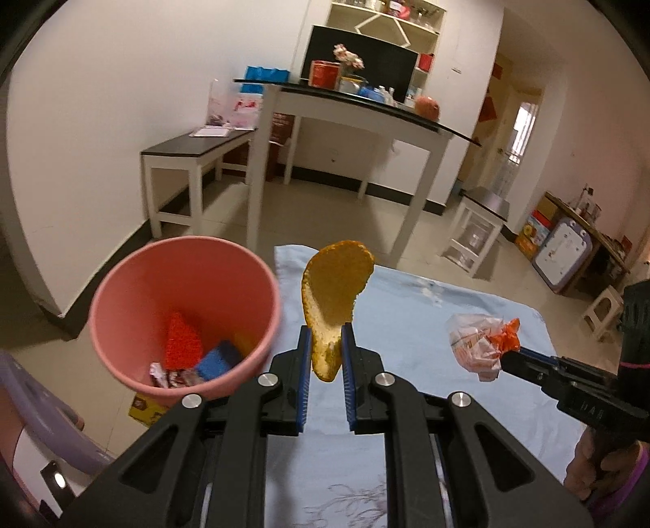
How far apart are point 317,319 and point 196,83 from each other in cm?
150.8

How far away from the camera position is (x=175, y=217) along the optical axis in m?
1.012

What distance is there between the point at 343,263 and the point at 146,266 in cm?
28.5

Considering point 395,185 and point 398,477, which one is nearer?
point 398,477

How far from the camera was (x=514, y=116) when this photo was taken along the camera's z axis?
2.186 metres

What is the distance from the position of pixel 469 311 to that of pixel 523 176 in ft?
9.265

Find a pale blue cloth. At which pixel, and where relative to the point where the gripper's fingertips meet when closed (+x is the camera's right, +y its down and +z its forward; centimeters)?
[427, 321], offset (14.5, 4.2, 20.2)

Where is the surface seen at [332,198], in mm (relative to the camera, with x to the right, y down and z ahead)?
(45, -521, 1822)

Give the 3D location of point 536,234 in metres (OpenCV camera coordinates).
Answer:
(2.233, -0.351, 1.929)

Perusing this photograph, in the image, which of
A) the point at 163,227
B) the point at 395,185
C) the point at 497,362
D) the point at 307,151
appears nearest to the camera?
the point at 497,362

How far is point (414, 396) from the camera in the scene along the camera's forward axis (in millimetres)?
68

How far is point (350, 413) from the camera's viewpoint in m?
0.071

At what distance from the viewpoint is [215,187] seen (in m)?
1.583

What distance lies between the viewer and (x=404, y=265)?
1.337 meters

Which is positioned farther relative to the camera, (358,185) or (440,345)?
(358,185)

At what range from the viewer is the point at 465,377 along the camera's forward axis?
0.267 m

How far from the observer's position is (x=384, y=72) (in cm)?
121.5

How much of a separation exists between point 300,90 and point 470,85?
1747 millimetres

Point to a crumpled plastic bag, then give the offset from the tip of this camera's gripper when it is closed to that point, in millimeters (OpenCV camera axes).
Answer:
(474,346), offset (117, 27, 34)

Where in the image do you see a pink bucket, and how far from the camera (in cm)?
(122, 293), 23.6 cm

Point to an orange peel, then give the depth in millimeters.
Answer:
(338, 285), 140 millimeters
